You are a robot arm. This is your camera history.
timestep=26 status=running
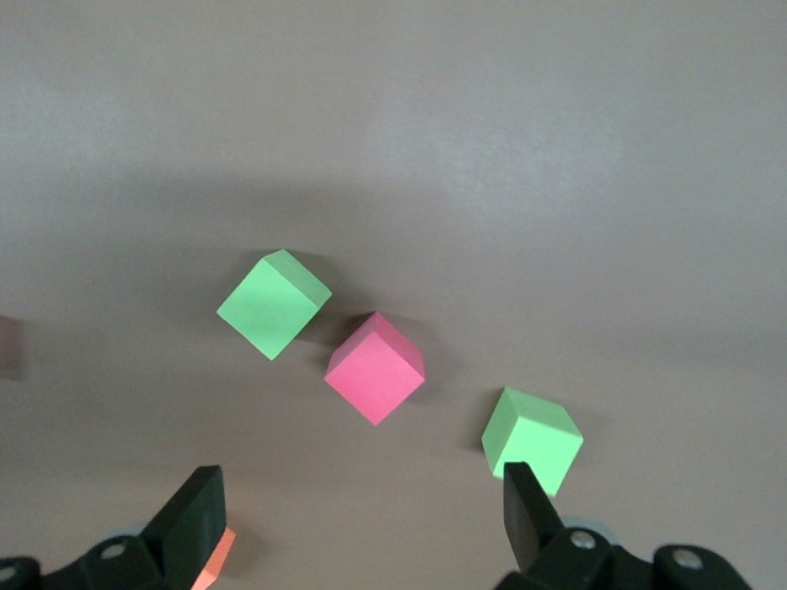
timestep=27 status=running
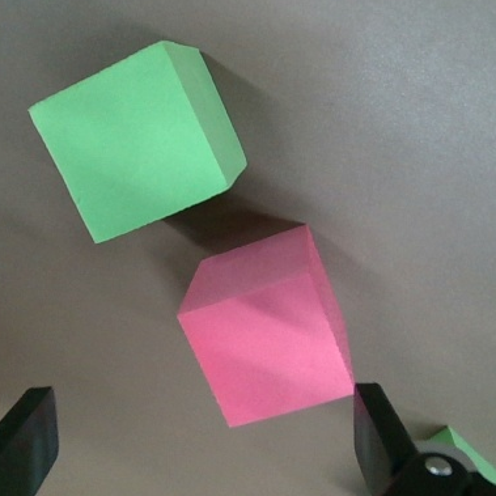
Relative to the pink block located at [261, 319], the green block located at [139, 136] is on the left in the image.
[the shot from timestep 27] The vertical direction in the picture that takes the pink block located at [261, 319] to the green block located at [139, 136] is up.
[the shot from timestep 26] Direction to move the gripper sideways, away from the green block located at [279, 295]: right.
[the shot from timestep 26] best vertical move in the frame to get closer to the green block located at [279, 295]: up
